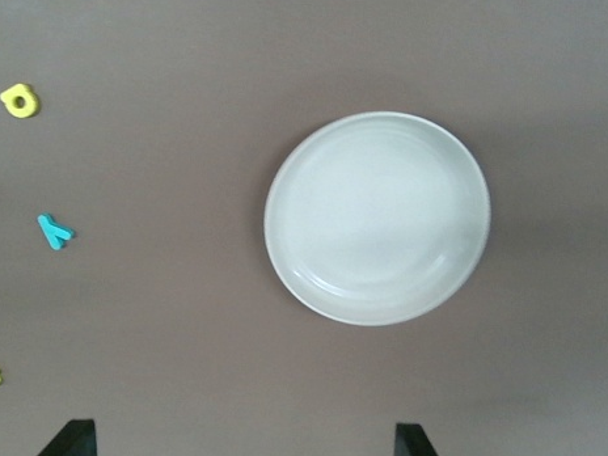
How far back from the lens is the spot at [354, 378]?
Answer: 53.2cm
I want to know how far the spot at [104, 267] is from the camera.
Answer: 48.3cm
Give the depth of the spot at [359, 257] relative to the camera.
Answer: 48.3cm
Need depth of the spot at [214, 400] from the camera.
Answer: 53.7cm
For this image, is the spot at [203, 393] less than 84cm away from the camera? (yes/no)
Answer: yes
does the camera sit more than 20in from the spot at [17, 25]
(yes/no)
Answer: no
